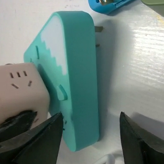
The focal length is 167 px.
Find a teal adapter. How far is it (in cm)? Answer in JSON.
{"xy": [78, 80], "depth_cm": 14.0}
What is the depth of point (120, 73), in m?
0.15
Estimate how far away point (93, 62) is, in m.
0.14
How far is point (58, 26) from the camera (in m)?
0.13
